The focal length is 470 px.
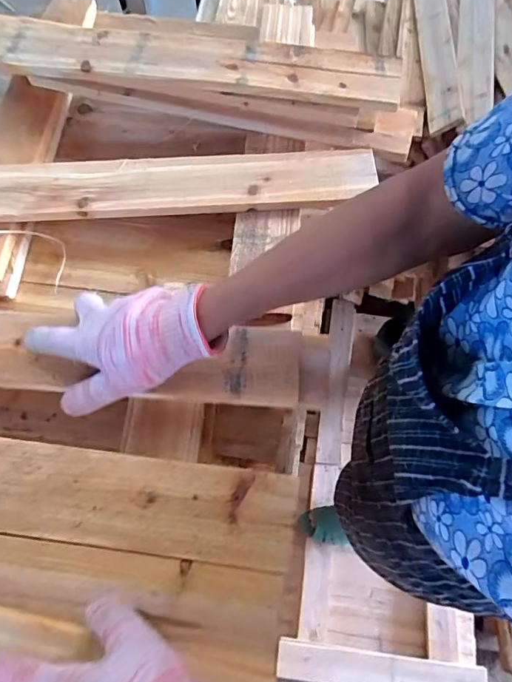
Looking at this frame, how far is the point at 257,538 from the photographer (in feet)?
1.229

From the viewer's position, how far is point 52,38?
557mm

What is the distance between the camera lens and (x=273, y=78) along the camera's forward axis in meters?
0.517

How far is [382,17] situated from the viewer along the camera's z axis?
1.083 meters

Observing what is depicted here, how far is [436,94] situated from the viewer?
92.0 cm

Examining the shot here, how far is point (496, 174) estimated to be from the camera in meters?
0.279

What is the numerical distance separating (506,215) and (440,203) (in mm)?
55

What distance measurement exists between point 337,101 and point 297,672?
1174mm

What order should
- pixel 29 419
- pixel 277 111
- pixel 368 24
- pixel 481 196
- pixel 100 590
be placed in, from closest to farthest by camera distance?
pixel 481 196, pixel 100 590, pixel 29 419, pixel 277 111, pixel 368 24

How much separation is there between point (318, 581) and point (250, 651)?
934 mm

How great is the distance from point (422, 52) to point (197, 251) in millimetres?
809

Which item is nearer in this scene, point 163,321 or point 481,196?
point 481,196

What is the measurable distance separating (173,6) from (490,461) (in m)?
1.526

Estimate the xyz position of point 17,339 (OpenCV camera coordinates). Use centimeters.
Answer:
(-22.4, -0.3, 45.1)

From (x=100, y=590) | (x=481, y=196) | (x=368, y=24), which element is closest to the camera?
(x=481, y=196)

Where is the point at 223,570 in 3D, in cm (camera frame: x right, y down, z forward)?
(-2.4, 17.6, 36.7)

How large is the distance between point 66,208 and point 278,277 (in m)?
0.292

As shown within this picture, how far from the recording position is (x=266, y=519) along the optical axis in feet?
1.250

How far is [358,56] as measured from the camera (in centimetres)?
52.3

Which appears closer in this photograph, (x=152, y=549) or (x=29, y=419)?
(x=152, y=549)

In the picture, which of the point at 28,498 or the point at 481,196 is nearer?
the point at 481,196

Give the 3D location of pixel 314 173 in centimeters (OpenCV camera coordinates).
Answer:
(6.8, -19.3, 52.6)

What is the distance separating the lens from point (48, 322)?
470mm
